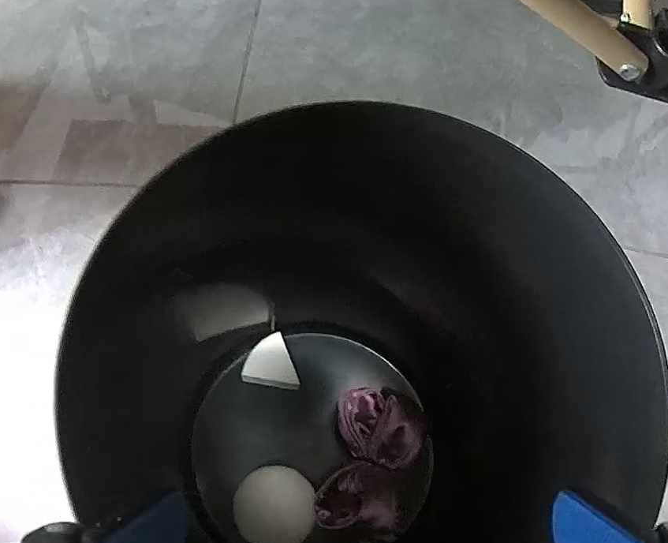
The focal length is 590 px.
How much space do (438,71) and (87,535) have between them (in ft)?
1.914

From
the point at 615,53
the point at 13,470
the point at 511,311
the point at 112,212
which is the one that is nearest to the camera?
the point at 615,53

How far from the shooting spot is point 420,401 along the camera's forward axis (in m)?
0.447

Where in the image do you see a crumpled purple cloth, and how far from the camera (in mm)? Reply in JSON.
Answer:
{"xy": [381, 430], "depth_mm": 412}

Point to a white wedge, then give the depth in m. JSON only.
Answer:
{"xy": [272, 363], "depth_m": 0.439}

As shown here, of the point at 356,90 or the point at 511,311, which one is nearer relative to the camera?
the point at 511,311

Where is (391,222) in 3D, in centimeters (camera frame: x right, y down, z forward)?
(2.8, -2.4, 29.0)

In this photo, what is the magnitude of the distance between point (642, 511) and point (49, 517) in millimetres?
410

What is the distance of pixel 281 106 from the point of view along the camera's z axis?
0.548 metres

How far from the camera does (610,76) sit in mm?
214

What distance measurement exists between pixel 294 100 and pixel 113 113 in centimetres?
17.4

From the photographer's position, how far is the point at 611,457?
0.214m

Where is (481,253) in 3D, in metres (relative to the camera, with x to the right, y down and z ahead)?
(0.071, -0.009, 0.281)

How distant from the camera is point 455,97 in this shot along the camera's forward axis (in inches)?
22.83

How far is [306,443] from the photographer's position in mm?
430

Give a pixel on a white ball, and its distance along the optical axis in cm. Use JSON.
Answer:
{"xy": [272, 507], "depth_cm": 40.0}

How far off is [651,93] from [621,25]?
3.2 cm

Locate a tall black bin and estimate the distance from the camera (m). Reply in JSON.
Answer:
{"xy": [535, 233], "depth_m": 0.245}

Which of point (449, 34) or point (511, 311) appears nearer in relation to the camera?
point (511, 311)

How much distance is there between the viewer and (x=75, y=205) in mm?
486

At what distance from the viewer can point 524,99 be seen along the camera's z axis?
1.948 ft
